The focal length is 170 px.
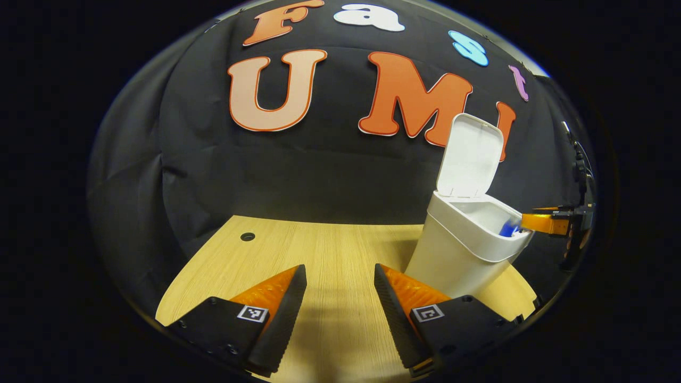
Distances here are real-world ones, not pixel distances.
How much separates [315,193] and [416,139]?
0.381m

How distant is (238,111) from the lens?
14.60 inches

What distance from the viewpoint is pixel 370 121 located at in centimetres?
42.3

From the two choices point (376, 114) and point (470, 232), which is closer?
point (470, 232)

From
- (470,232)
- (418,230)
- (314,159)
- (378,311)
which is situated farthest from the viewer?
(418,230)

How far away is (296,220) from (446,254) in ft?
1.734

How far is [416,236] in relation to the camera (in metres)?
0.637

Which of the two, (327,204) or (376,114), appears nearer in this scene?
(376,114)

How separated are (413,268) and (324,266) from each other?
0.862 ft

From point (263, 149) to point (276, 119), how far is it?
0.109 m

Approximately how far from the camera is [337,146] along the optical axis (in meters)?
0.466

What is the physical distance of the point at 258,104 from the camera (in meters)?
0.370

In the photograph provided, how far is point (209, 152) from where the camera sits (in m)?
0.417

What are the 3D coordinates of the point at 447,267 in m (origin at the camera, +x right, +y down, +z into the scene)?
(0.191, 0.146, 0.232)

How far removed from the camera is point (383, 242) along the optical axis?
23.77 inches

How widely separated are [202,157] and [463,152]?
2.346ft

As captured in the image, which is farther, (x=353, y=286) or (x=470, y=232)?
(x=353, y=286)

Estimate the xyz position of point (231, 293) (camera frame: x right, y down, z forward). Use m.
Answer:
(-0.288, 0.298, 0.310)

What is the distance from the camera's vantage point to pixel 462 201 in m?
0.317

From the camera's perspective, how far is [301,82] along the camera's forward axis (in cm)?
35.1

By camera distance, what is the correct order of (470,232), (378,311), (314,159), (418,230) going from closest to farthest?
(470,232), (378,311), (314,159), (418,230)

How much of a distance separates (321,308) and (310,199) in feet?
1.279

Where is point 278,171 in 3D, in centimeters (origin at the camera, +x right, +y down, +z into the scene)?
(-19.1, -8.2, 50.1)
